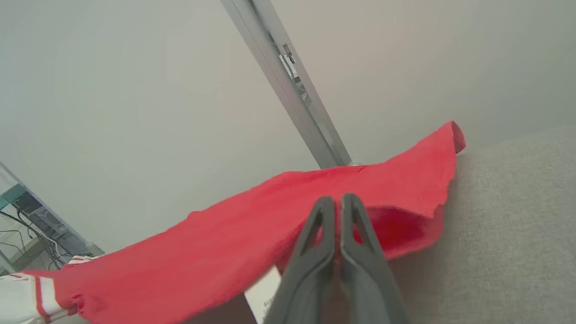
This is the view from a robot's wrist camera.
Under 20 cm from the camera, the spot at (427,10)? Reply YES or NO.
NO

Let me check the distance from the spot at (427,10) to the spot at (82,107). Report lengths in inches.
Close to 30.8 in.

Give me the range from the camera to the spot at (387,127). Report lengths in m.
Somewhere near 0.587 m.

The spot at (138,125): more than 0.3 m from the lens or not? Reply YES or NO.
YES

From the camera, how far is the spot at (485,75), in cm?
47.7 cm.

